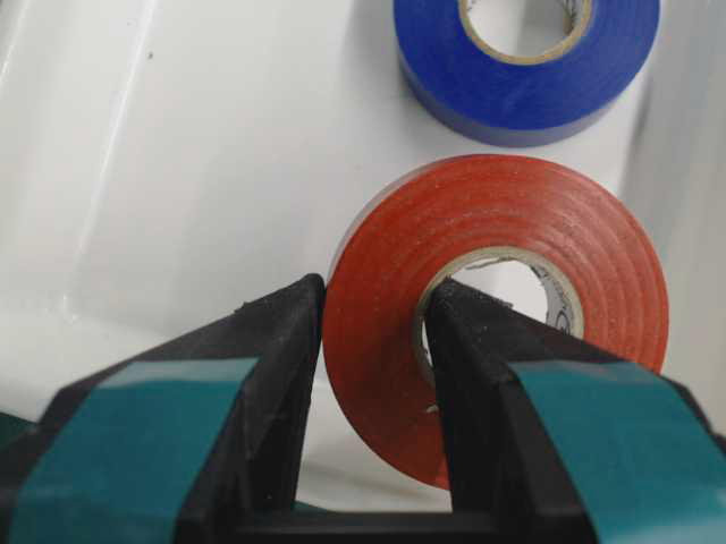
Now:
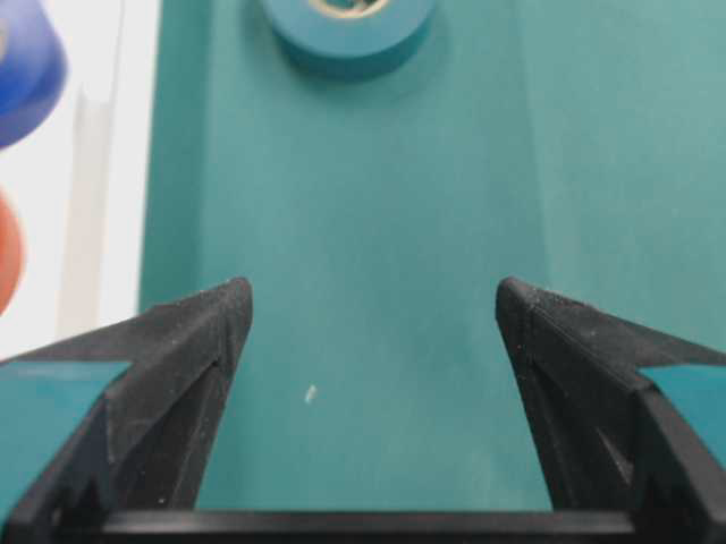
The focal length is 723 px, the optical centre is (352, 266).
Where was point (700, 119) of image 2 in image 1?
out of view
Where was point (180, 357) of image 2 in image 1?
on the gripper
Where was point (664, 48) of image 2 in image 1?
out of view
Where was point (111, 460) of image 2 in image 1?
on the gripper
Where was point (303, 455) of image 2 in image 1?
out of view
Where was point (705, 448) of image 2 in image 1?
on the gripper
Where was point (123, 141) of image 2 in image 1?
out of view
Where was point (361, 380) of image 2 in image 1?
out of view
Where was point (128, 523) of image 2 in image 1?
on the gripper
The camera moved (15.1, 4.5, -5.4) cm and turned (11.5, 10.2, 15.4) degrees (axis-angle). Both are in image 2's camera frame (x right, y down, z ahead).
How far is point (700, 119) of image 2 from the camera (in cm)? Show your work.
Same point in image 1: out of view, so can't triangulate
Estimated depth ≈ 29.0 cm
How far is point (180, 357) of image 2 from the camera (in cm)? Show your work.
Same point in image 1: it moves with the camera, so can't triangulate
Estimated depth ≈ 11.9 cm
